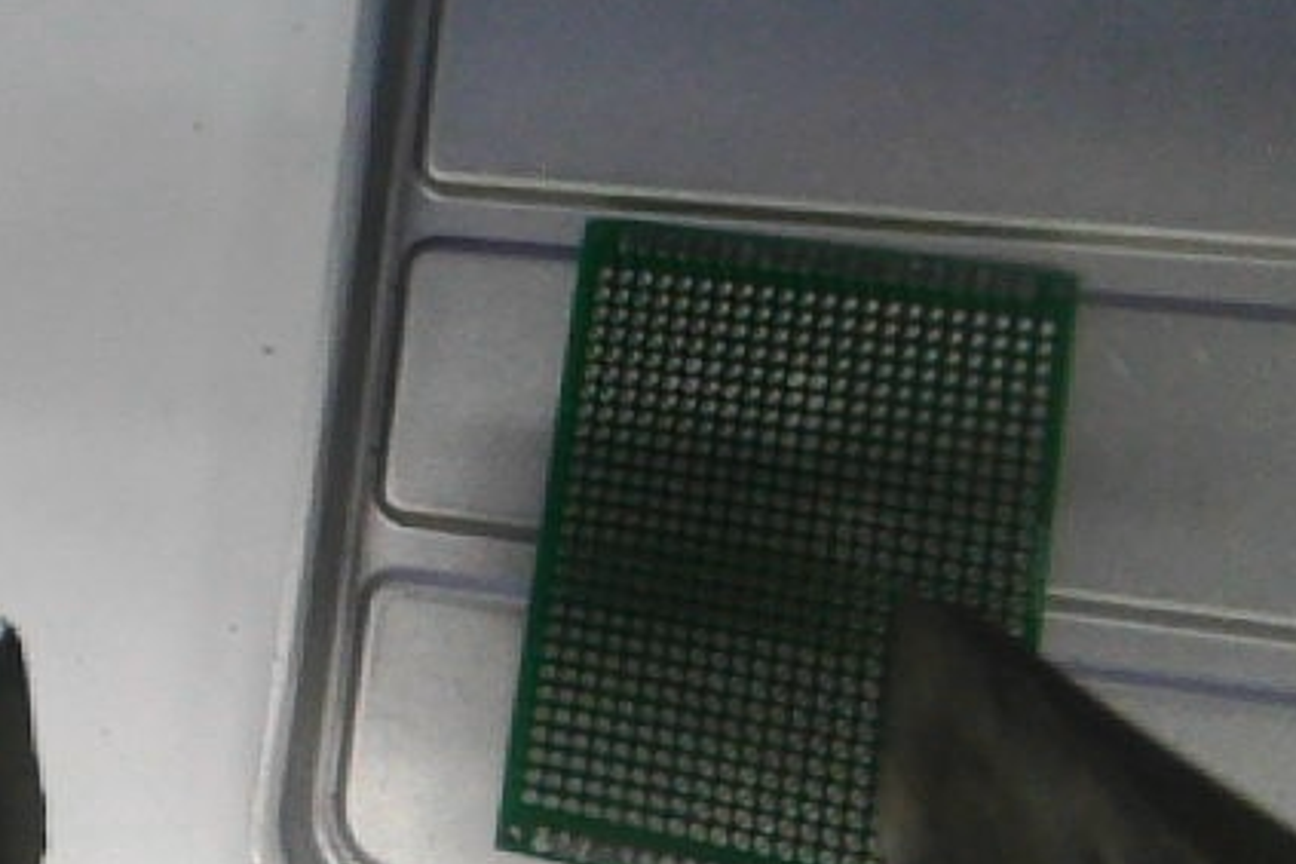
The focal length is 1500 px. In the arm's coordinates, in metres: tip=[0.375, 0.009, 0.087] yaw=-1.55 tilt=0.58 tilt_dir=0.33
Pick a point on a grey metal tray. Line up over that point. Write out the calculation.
Grey metal tray: at (1122, 65)
Going straight down, the gripper lands at: (584, 688)
Error right in the image ≈ 0.071 m
Error up in the image ≈ 0.075 m
Image right, in the arm's axes = (cos(yaw), sin(yaw)) = (cos(-1.55), sin(-1.55)) = (0.021, -1.000)
Image up, in the arm's axes = (-sin(yaw), cos(yaw)) = (1.000, 0.021)
Move = error right · image right + error up · image up = 0.071 · (0.021, -1.000) + 0.075 · (1.000, 0.021) = (0.076, -0.069) m
New position = tip + move = (0.375, 0.009) + (0.076, -0.069) = (0.451, -0.060) m
Length of the move = √(0.076² + (-0.069)²) = 0.103 m
Lined up to begin with (within 0.02 m)? 0.103 ≥ 0.02, so no
